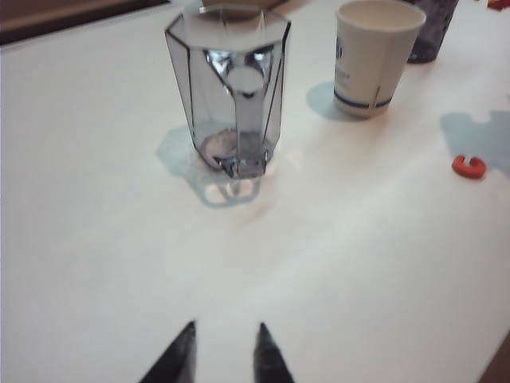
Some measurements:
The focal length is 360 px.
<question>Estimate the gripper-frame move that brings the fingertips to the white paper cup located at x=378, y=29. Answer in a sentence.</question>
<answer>Move 0.094 metres to the right, 0.054 metres up and 0.233 metres forward.</answer>
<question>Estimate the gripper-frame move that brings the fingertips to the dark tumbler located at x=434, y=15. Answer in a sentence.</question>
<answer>Move 0.187 metres to the right, 0.057 metres up and 0.359 metres forward.</answer>
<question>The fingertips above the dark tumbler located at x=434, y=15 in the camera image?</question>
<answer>No.</answer>
